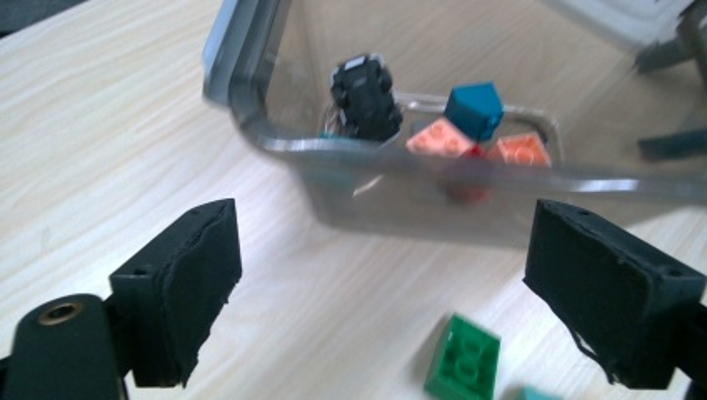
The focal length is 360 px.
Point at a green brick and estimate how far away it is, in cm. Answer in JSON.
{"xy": [462, 355], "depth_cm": 20.8}
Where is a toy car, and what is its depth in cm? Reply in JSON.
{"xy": [364, 95], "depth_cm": 25.3}
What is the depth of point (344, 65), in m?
0.248
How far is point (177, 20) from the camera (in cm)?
34.8
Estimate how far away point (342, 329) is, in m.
0.231
